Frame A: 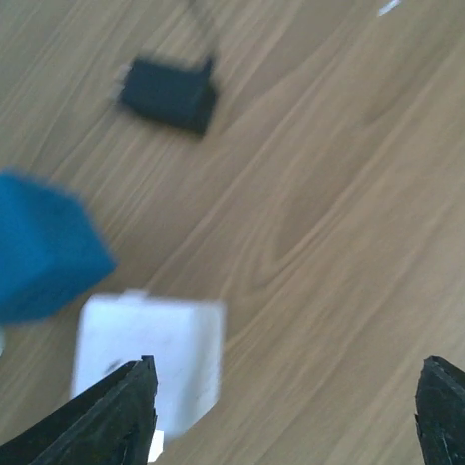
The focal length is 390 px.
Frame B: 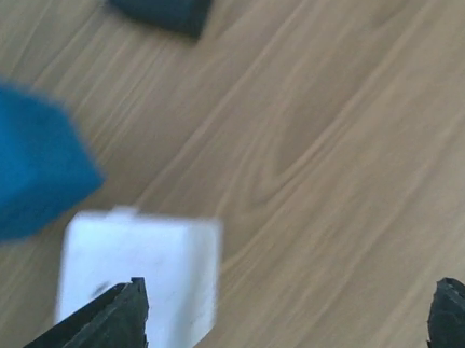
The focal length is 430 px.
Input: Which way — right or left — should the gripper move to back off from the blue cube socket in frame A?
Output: right
